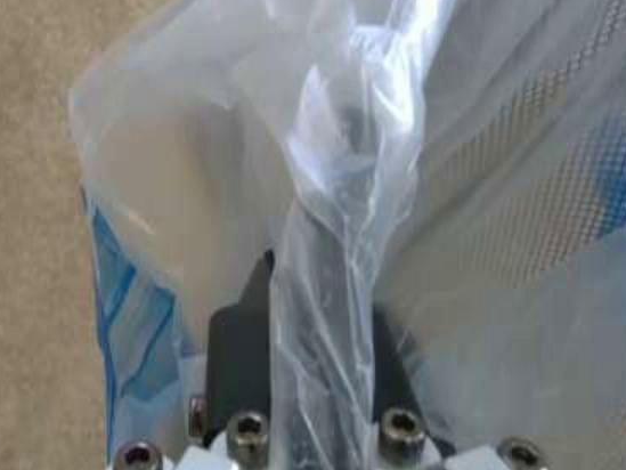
Operator: How far away from the viewer does point (x=622, y=86) sit (cm)? A rough figure will do.
Robot: Roughly 21 cm
Operator: Where along the depth axis is point (x=244, y=54), counting from the camera (cm)? A rough figure will do.
Robot: Roughly 15 cm
Operator: Which is nearer in depth, point (x=48, y=175) or point (x=580, y=150)?
Robot: Point (x=580, y=150)
Operator: From where this photo was taken, how far away is point (x=61, y=284) (cm)? A rough figure will do.
Robot: Roughly 45 cm
Operator: How far does point (x=521, y=220) lie from the point of view of this shot (cm)? A rough figure will do.
Robot: Roughly 23 cm
